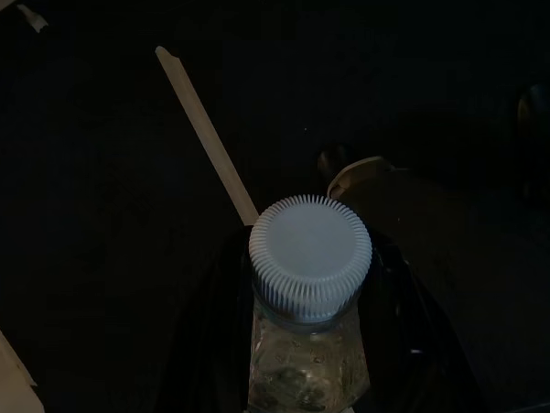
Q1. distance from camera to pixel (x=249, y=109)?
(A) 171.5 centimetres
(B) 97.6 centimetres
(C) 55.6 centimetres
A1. (C)

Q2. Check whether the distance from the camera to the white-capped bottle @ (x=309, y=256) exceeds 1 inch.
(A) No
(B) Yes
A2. (B)

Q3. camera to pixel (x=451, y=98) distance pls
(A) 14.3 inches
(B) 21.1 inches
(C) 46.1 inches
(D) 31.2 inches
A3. (B)

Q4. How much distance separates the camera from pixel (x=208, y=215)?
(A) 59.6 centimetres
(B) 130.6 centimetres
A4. (A)

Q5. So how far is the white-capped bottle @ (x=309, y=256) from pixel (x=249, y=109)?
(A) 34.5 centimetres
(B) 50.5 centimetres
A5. (B)

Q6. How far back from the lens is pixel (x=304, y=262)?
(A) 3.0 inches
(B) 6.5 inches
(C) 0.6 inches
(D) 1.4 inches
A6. (A)

